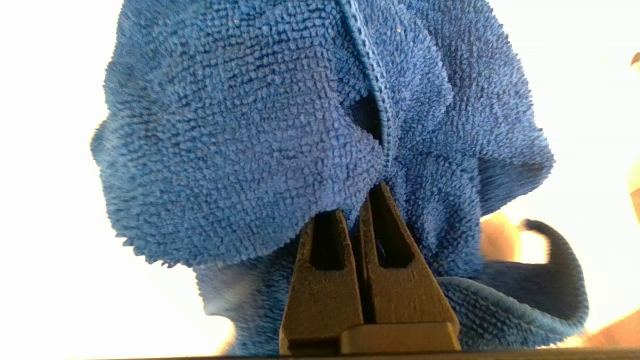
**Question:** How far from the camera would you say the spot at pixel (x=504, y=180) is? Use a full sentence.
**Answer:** The spot at pixel (x=504, y=180) sits 5.0 inches from the camera.

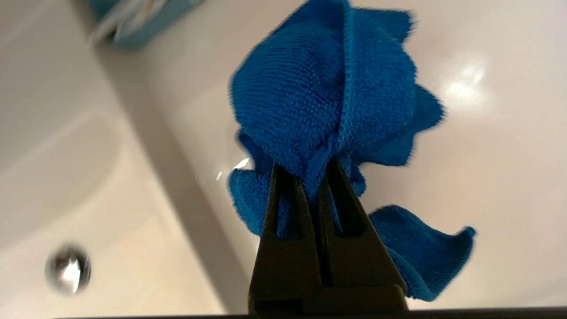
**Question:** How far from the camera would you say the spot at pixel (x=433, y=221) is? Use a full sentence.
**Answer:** The spot at pixel (x=433, y=221) sits 10.3 inches from the camera.

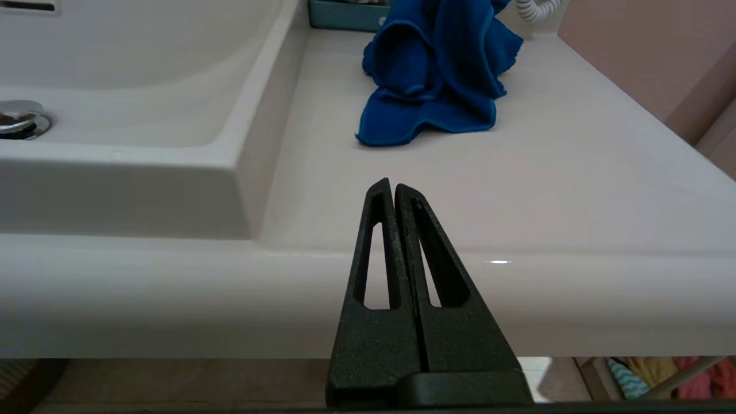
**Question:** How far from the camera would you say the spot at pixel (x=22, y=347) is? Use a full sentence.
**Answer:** The spot at pixel (x=22, y=347) sits 8.9 inches from the camera.

